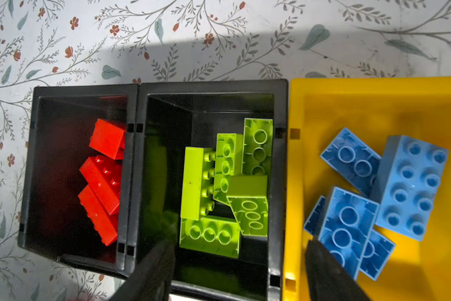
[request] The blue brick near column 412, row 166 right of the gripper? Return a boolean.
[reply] true
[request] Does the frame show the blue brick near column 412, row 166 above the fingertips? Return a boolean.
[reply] True.
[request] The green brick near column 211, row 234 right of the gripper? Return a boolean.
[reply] false
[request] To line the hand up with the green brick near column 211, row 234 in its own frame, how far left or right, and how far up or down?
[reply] Move 3.3cm left and 10.0cm down.
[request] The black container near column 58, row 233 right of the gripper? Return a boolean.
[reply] false
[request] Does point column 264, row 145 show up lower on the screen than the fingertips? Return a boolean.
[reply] False.
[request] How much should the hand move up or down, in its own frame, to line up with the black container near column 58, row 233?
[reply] Move 9.7cm down.
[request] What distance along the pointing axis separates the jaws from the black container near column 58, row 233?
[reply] 8.8cm more.
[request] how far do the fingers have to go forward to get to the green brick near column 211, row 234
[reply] 9.0cm along the approach axis.
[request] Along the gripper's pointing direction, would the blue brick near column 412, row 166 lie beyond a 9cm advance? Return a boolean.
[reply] false
